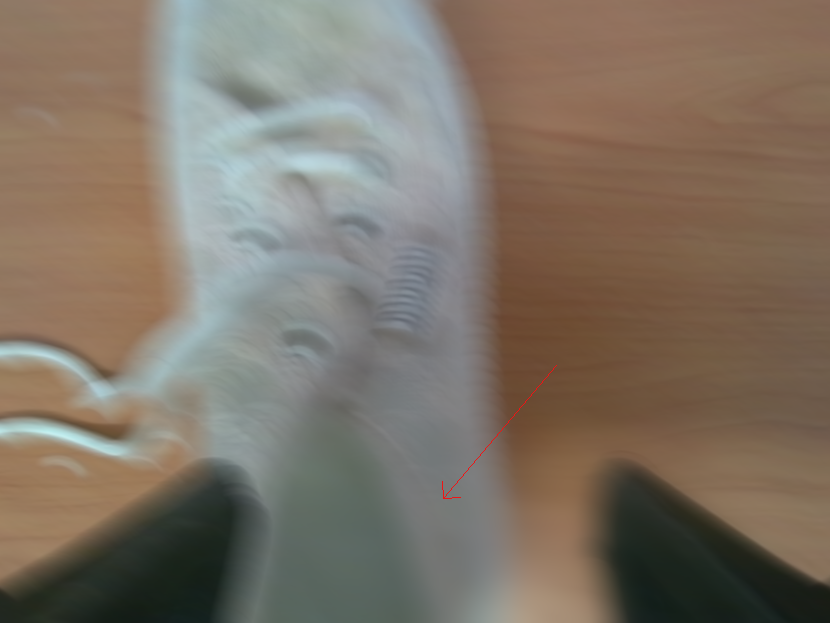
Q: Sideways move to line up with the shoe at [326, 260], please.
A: Should be 24 mm to the left.
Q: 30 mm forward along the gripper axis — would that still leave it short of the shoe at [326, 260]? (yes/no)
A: yes
